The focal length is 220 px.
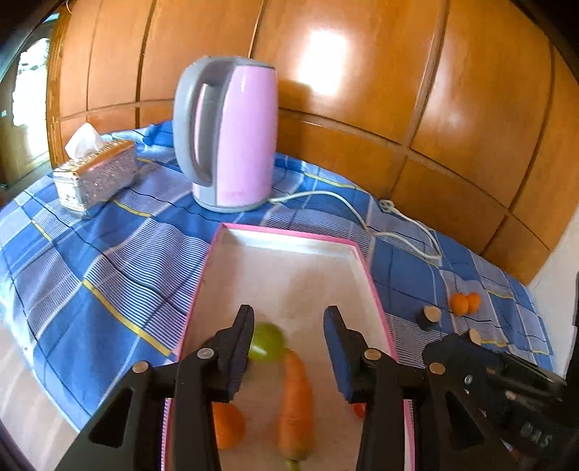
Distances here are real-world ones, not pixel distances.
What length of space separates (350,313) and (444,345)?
143mm

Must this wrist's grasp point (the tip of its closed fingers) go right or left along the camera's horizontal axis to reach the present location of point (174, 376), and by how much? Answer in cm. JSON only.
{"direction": "left", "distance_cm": 4.4}

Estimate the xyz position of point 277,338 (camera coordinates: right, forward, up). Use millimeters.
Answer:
(-8, 174, -71)

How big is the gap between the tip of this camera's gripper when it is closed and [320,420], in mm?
112

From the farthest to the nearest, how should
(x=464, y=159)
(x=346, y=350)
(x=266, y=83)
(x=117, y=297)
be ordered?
(x=464, y=159) → (x=266, y=83) → (x=117, y=297) → (x=346, y=350)

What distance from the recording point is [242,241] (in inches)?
11.40

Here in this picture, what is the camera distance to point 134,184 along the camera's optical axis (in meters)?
0.379

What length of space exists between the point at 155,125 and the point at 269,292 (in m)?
0.596

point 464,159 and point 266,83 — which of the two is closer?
point 266,83

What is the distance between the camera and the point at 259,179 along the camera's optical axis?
0.340 metres

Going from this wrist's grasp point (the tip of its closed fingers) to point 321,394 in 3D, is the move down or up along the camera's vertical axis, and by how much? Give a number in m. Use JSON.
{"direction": "down", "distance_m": 0.091}

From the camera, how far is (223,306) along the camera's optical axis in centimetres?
21.7

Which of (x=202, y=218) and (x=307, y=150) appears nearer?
(x=202, y=218)

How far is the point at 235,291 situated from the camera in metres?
0.236

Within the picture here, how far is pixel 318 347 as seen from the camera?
8.04 inches

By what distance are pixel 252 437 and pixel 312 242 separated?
23.8 centimetres

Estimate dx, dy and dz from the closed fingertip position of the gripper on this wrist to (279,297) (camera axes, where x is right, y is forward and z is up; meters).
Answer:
(-0.008, 0.112, -0.015)

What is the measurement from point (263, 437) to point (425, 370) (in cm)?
13.9

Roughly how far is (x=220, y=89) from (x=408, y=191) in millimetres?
456

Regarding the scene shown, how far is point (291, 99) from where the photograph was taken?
408 millimetres

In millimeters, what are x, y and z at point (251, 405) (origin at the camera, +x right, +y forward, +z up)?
(-29, 149, -125)

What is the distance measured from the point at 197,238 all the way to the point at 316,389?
24.0cm

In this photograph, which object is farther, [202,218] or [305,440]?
[202,218]

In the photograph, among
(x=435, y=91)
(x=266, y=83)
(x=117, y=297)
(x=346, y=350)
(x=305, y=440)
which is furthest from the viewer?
(x=435, y=91)

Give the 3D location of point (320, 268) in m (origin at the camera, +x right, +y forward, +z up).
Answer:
(0.043, 0.287, -0.021)

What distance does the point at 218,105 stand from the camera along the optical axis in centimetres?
23.4

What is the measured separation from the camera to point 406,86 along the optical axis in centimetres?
32.1
